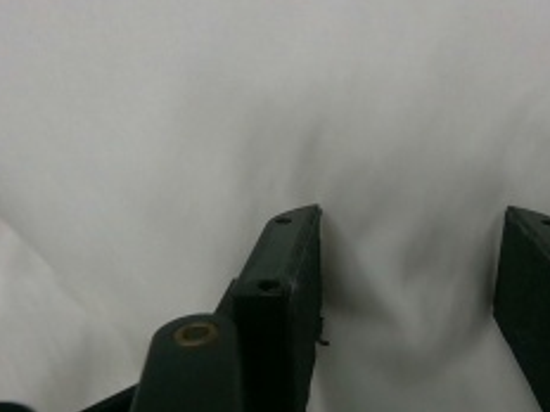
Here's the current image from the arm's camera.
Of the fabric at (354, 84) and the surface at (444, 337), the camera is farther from the fabric at (354, 84).
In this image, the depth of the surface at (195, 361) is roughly 6.4 centimeters.
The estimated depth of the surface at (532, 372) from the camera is 8.1 centimeters.
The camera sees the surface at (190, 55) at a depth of 18.3 centimeters.
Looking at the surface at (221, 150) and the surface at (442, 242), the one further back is the surface at (221, 150).
